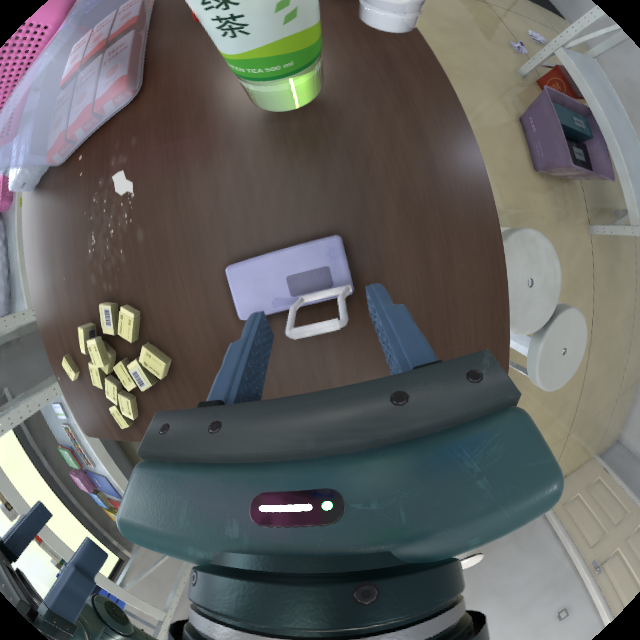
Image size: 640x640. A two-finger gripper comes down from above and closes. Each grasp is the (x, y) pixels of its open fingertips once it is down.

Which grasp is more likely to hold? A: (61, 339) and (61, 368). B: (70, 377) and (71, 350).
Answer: B

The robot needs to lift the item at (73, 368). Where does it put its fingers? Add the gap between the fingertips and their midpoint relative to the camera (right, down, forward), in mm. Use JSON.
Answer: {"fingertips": [[63, 354], [82, 383]], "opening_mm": 52, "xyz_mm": [-339, 67, 223]}

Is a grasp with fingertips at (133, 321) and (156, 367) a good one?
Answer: No

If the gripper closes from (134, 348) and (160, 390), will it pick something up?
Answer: Yes

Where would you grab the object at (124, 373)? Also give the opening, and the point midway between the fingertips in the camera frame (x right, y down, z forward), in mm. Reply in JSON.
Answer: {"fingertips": [[132, 347], [160, 392]], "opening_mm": 53, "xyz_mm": [-175, 51, 210]}

